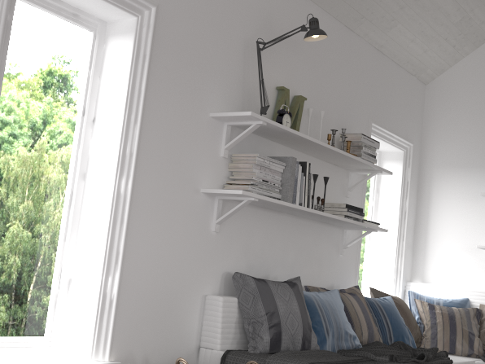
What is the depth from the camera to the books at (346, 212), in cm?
483.7
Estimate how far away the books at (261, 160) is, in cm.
406.4
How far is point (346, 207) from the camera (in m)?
4.818
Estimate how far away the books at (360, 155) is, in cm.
503.0
